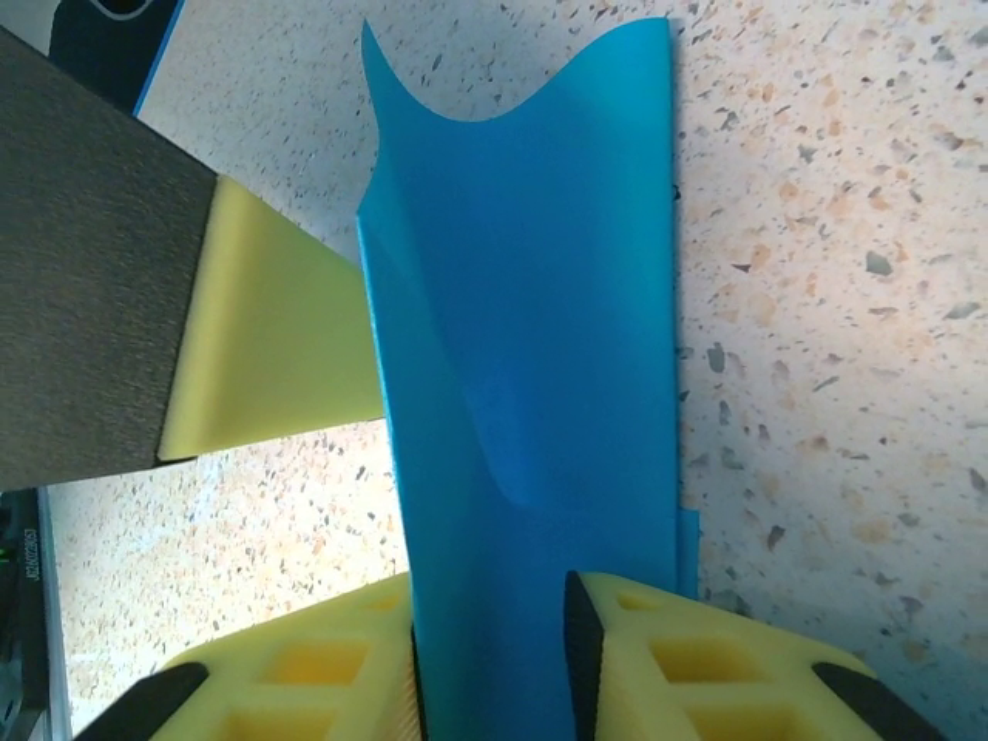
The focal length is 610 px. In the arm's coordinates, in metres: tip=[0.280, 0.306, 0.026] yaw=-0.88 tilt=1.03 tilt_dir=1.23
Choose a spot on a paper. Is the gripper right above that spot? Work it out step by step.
Paper: at (525, 309)
Going straight down, the gripper lands at: (505, 601)
Error right in the image ≈ -0.005 m (measured parallel to the ground, though from here the point appears right of the landing spot)
Error up in the image ≈ 0.058 m
Image right, in the arm's axes = (cos(yaw), sin(yaw)) = (cos(-0.88), sin(-0.88)) = (0.637, -0.771)
Image up, in the arm's axes = (-sin(yaw), cos(yaw)) = (0.771, 0.637)
Move = error right × image right + error up × image up = -0.005 × (0.637, -0.771) + 0.058 × (0.771, 0.637) = (0.042, 0.041) m
New position = tip + move = (0.280, 0.306) + (0.042, 0.041) = (0.322, 0.347) m
Length of the move = √(0.042² + 0.041²) = 0.059 m
Lined up (within 0.02 m)? 0.059 ≥ 0.02, so no
